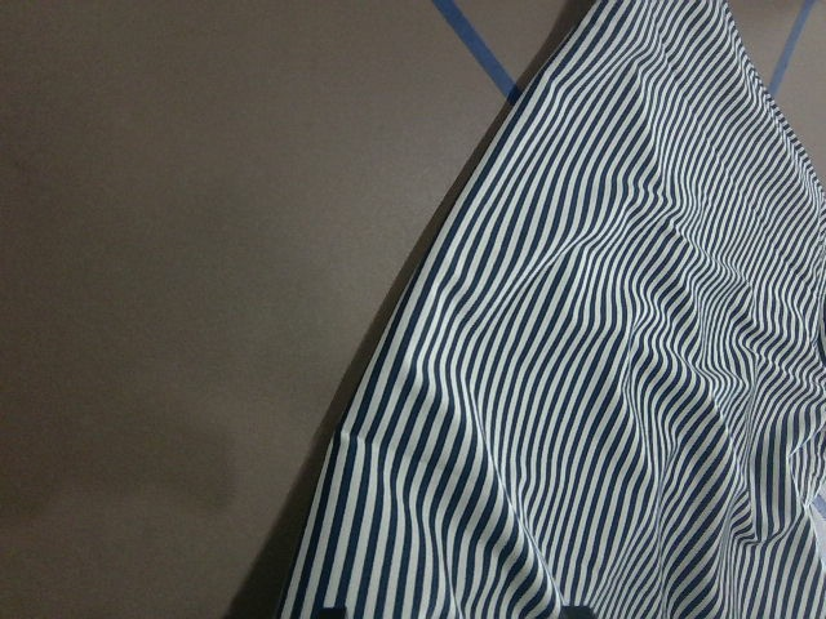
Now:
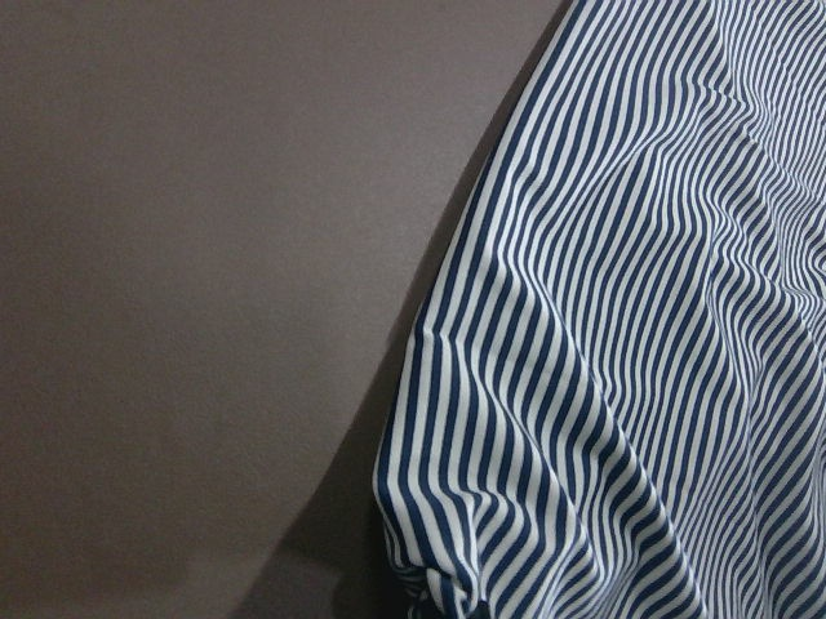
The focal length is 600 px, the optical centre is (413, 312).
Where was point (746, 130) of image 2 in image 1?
[673, 224]
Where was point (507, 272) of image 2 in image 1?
[425, 378]
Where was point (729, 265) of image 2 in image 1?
[649, 351]
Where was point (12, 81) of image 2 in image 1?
out of view
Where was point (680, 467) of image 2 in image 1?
[592, 548]
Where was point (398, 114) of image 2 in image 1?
[332, 233]
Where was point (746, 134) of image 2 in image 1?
[673, 228]
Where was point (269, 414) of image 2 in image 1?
[195, 518]
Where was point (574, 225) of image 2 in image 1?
[498, 326]
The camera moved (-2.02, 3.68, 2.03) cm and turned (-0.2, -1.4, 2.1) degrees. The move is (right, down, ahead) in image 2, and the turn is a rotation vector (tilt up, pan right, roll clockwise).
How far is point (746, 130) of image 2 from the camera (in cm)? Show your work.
Same point in image 1: (673, 224)
Lens distortion: small
Corrected for the turn = (673, 224) rotated by (0.2, 1.4, -2.1) degrees = (687, 211)
Shift in y = 211 - 130 = 81 px
Pixels from centre = 211 - 312 = -101 px
Depth = (focal length * move down - pixels from centre * move ahead) / shift = (600 * 3.68 - (-101) * 2.03) / 81 = (2208 - (-205.03)) / 81 = 2413.03 / 81 = 29.8 cm
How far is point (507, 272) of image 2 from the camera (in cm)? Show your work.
Same point in image 1: (425, 378)
Lens distortion: small
Corrected for the turn = (425, 378) rotated by (0.2, 1.4, -2.1) degrees = (442, 375)
Shift in y = 375 - 272 = 103 px
Pixels from centre = 375 - 312 = 63 px
Depth = (focal length * move down - pixels from centre * move ahead) / shift = (600 * 3.68 - 63 * 2.03) / 103 = (2208 - 127.89) / 103 = 2080.11 / 103 = 20.2 cm
